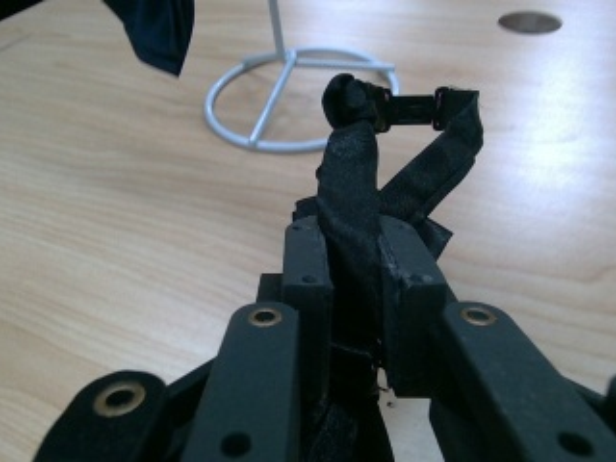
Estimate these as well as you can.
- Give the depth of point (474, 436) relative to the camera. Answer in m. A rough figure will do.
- 0.06 m.
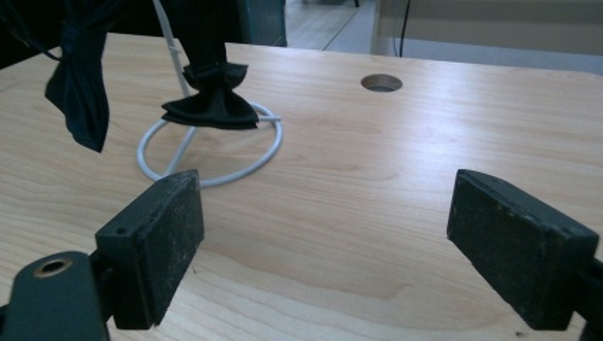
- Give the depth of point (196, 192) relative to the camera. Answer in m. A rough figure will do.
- 0.09 m.
